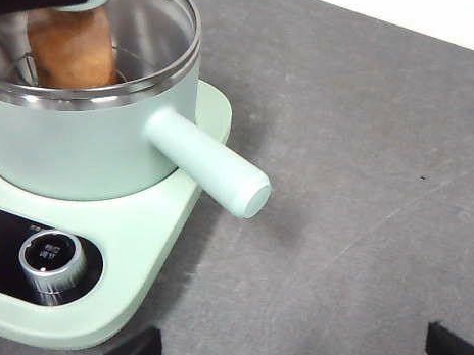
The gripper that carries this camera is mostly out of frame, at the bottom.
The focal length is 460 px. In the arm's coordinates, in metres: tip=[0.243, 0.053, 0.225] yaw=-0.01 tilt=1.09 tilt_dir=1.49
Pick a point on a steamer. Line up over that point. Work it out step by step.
Steamer: at (58, 131)
Going straight down, the gripper lands: below the image
Gap right in the image ≈ -0.127 m
Gap up in the image ≈ 0.157 m
Image right, in the arm's axes = (cos(yaw), sin(yaw)) = (cos(-0.01), sin(-0.01)) = (1.000, -0.010)
Image up, in the arm's axes = (-sin(yaw), cos(yaw)) = (0.010, 1.000)
Move = gap right × image right + gap up × image up = -0.127 × (1.000, -0.010) + 0.157 × (0.010, 1.000) = (-0.125, 0.158) m
Target = tip + move = (0.243, 0.053) + (-0.125, 0.158) = (0.118, 0.211) m
Distance to move = √((-0.125)² + 0.158²) = 0.201 m
Lined up before moving (within 0.02 m)? 0.201 ≥ 0.02, so no
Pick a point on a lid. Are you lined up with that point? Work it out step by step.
Lid: at (157, 16)
Going straight down, the gripper lands: below the image
Gap right in the image ≈ -0.089 m
Gap up in the image ≈ 0.259 m
Image right, in the arm's axes = (cos(yaw), sin(yaw)) = (cos(-0.01), sin(-0.01)) = (1.000, -0.010)
Image up, in the arm's axes = (-sin(yaw), cos(yaw)) = (0.010, 1.000)
Move = gap right × image right + gap up × image up = -0.089 × (1.000, -0.010) + 0.259 × (0.010, 1.000) = (-0.086, 0.260) m
Target = tip + move = (0.243, 0.053) + (-0.086, 0.260) = (0.157, 0.313) m
Distance to move = √((-0.086)² + 0.260²) = 0.274 m
Lined up (within 0.02 m)? 0.274 ≥ 0.02, so no
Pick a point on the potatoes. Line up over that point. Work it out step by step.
Potatoes: at (69, 42)
Going straight down, the gripper lands: below the image
Gap right in the image ≈ -0.132 m
Gap up in the image ≈ 0.212 m
Image right, in the arm's axes = (cos(yaw), sin(yaw)) = (cos(-0.01), sin(-0.01)) = (1.000, -0.010)
Image up, in the arm's axes = (-sin(yaw), cos(yaw)) = (0.010, 1.000)
Move = gap right × image right + gap up × image up = -0.132 × (1.000, -0.010) + 0.212 × (0.010, 1.000) = (-0.130, 0.213) m
Target = tip + move = (0.243, 0.053) + (-0.130, 0.213) = (0.113, 0.266) m
Distance to move = √((-0.130)² + 0.213²) = 0.250 m
Lined up before moving (within 0.02 m)? 0.250 ≥ 0.02, so no
